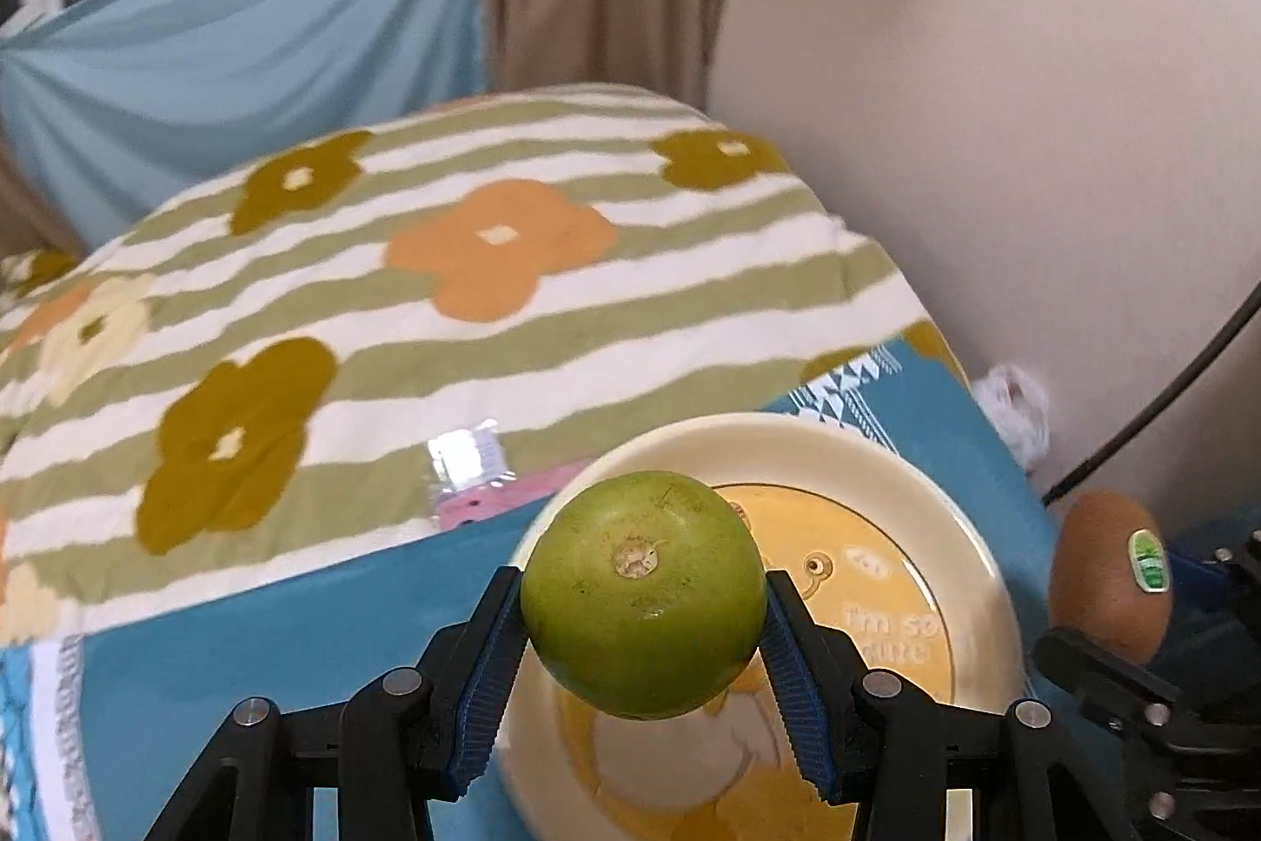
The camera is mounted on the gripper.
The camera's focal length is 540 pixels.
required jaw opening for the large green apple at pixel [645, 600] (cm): 5
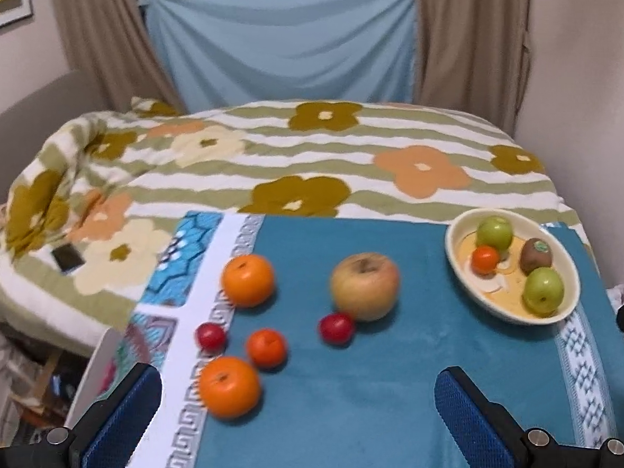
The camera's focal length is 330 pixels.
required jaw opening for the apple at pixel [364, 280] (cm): 7
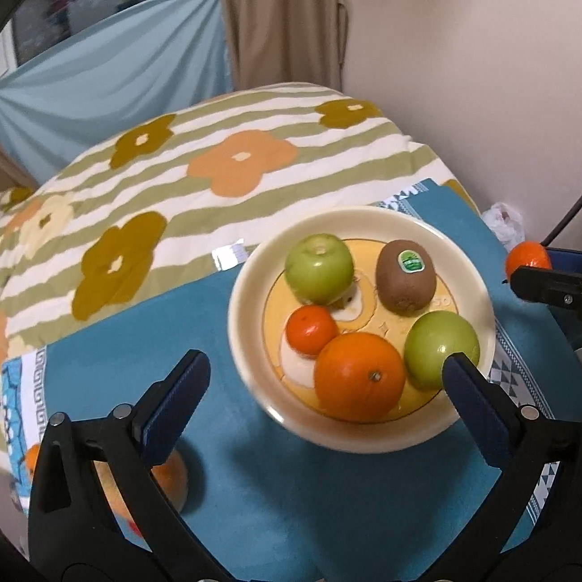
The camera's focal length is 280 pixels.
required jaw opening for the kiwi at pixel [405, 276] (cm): 5
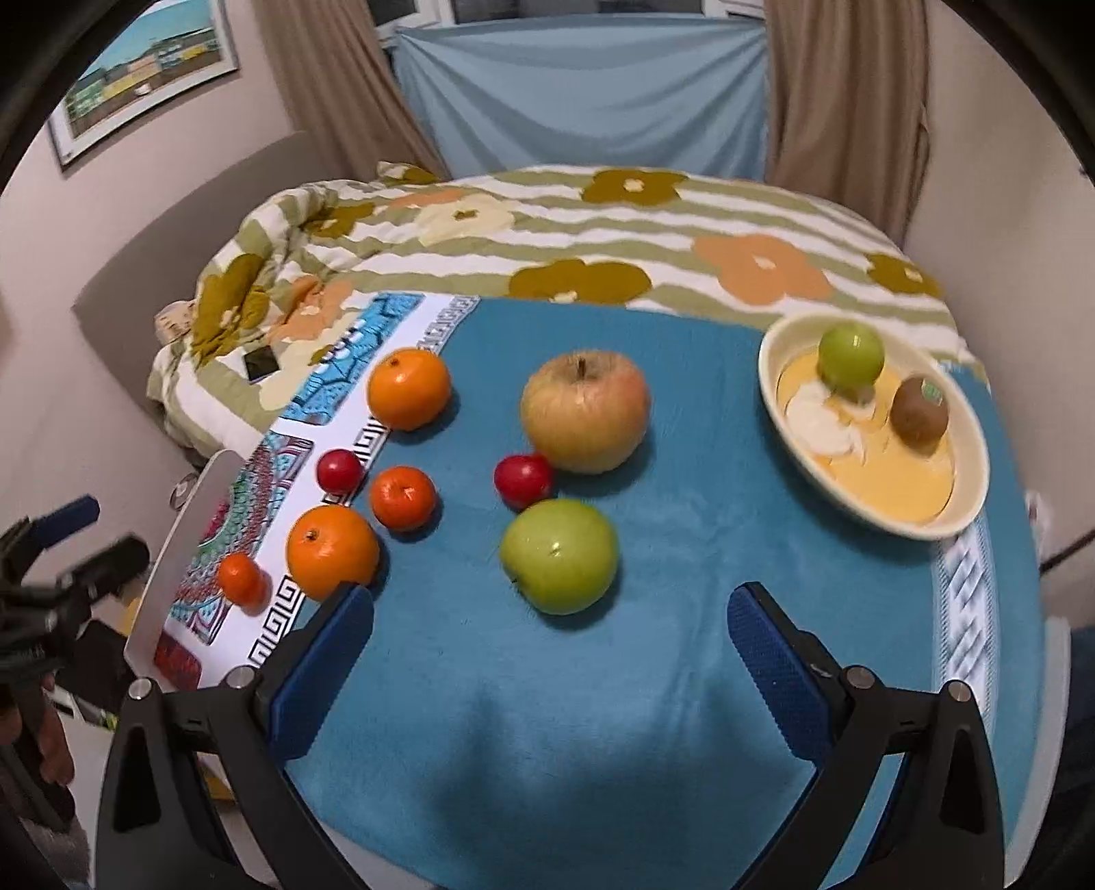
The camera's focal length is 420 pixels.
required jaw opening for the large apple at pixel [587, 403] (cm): 7
